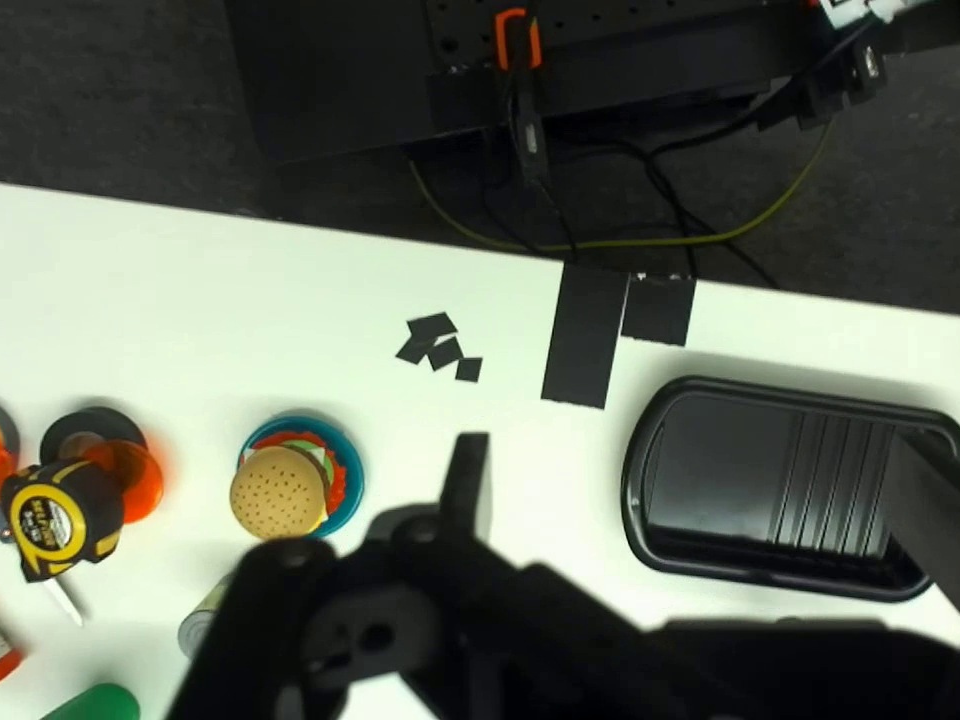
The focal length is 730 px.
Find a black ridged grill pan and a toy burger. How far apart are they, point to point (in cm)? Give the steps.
Black ridged grill pan: pixel (759, 471), depth ≈ 56.1 cm
Toy burger: pixel (281, 493), depth ≈ 51.1 cm
Difference across the image ≈ 34.8 cm
Depth difference = 56.1 − 51.1 = 5.0 cm
Total distance = √(difference across the image² + depth difference²) = √(34.8² + 5.0²) = 35.2 cm
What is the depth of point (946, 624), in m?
0.599
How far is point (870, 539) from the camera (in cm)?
57.0
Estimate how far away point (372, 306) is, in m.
0.554
